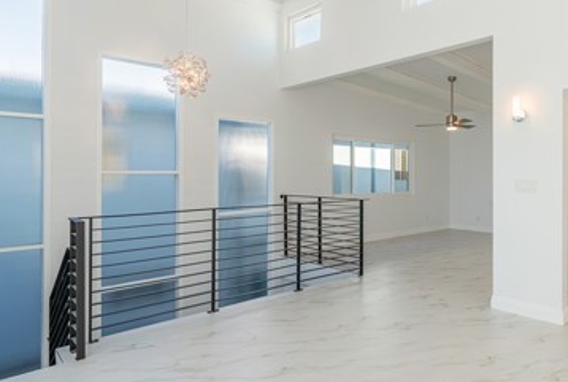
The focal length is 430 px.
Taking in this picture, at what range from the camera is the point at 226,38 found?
6.91 metres

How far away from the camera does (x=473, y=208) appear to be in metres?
9.86

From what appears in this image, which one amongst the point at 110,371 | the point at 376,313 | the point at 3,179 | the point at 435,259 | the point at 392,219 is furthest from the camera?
the point at 392,219

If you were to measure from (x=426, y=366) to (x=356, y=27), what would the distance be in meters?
4.38

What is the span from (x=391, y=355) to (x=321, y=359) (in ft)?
1.75

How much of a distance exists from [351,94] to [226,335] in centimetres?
597

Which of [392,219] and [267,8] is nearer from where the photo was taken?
[267,8]

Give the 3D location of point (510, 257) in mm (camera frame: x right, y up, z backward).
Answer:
(2233, -665, -3925)

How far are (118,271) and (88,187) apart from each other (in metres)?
1.14

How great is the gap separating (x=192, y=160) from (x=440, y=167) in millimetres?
6343

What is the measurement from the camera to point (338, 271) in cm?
595

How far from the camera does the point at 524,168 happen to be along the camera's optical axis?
148 inches

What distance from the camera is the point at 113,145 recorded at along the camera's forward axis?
20.0 feet

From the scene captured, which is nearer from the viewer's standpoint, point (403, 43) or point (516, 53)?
point (516, 53)

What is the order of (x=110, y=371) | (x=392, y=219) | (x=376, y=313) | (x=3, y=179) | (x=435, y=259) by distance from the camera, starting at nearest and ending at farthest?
(x=110, y=371)
(x=376, y=313)
(x=3, y=179)
(x=435, y=259)
(x=392, y=219)

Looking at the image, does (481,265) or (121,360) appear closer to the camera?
(121,360)

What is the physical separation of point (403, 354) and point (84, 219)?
273 cm

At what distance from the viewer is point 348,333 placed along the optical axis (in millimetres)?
3790

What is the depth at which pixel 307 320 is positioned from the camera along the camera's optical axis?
4.19m

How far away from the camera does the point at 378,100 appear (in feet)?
29.8

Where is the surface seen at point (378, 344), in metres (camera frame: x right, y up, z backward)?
(0.79, -1.26, -3.49)

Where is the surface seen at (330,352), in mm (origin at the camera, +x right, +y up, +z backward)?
(396, -1266, -3432)

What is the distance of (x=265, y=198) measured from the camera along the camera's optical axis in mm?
7514
